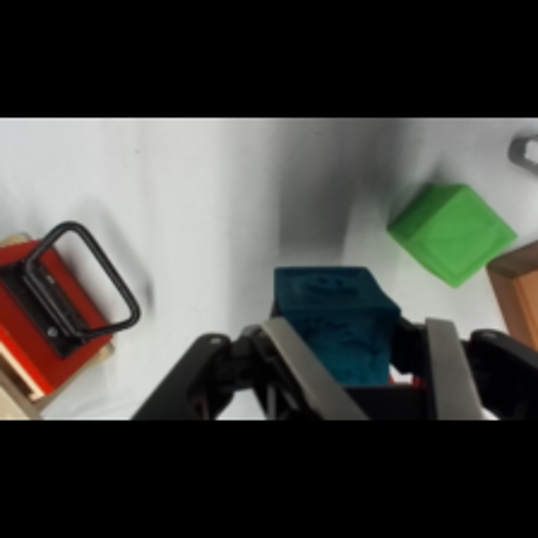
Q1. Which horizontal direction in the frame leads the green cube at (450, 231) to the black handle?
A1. Left

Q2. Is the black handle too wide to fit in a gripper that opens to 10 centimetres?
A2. No

